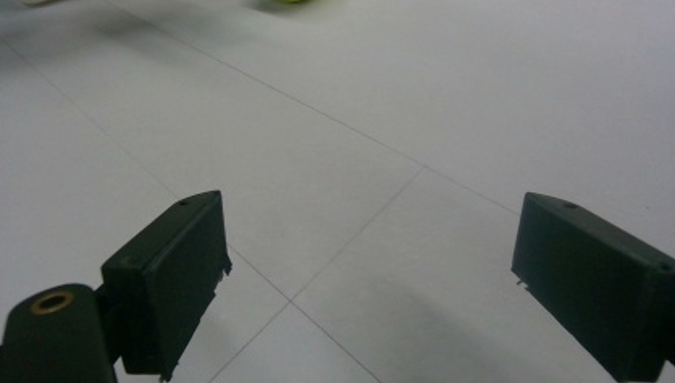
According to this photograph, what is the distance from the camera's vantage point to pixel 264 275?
0.142m

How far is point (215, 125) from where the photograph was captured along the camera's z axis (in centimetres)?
20.6

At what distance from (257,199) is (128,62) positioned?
0.178 m

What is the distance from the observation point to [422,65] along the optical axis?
0.786ft

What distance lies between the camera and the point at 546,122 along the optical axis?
0.196 metres

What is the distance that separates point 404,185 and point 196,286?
114mm

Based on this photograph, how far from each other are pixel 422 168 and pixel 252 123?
0.331 feet

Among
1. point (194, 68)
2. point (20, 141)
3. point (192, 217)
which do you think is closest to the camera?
point (192, 217)

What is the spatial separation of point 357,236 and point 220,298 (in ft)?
0.199

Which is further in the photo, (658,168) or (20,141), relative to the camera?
(20,141)

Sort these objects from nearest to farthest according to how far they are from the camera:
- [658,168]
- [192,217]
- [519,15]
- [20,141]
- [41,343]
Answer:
[41,343], [192,217], [658,168], [20,141], [519,15]

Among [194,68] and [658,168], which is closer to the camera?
[658,168]

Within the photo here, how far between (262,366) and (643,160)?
201mm

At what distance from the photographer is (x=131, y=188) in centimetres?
17.6

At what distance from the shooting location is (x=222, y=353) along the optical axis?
123mm

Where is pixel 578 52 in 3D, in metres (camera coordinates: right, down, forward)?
(0.168, -0.097, 0.243)

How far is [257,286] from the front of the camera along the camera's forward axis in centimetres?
13.9

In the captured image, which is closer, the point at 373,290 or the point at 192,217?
the point at 192,217

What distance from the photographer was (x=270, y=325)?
128mm

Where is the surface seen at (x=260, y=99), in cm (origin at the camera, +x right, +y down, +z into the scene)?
(-4.8, -5.8, 22.1)

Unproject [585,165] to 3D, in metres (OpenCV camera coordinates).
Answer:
(0.123, -0.013, 0.174)

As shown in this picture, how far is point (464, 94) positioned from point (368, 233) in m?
0.119

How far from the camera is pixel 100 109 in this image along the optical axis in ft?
0.726
